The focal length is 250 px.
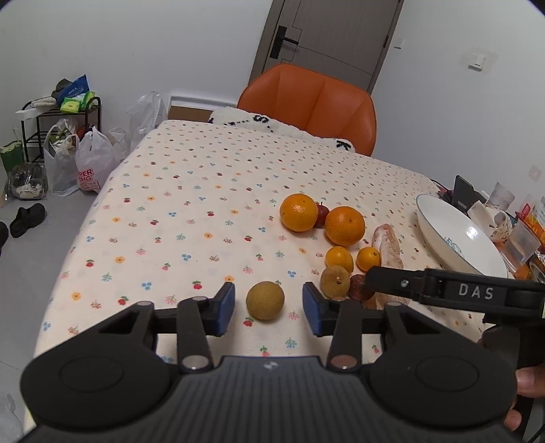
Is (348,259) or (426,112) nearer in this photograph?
(348,259)

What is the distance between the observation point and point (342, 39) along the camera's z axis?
132.6 centimetres

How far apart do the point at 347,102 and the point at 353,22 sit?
1.14 metres

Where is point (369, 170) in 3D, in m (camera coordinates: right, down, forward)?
(0.209, -0.122, 0.502)

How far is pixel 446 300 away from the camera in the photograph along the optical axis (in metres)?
0.12

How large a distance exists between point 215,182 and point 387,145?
1508mm

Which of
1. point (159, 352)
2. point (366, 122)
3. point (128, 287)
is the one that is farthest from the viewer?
point (366, 122)

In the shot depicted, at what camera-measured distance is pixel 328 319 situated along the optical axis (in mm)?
100

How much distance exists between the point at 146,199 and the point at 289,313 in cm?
17.8

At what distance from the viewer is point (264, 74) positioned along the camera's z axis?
0.77m

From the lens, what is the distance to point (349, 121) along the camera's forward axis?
30.35 inches

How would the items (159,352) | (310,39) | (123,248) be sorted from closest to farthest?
(159,352)
(123,248)
(310,39)

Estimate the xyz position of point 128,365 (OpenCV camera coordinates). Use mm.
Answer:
(-37, 36, 52)

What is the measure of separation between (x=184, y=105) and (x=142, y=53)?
0.49 meters

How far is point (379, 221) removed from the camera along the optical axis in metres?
0.33

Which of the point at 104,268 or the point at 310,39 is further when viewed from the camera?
the point at 310,39

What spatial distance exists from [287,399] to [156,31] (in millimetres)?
1801

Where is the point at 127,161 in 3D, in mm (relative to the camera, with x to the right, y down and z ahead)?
(-185, -86, 284)

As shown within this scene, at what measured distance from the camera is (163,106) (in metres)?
1.33

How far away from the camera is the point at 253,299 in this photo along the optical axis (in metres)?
0.17

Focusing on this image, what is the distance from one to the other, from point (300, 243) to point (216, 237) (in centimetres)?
8.2

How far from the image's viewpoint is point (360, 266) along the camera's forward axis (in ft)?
0.78

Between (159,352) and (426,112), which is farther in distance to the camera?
(426,112)
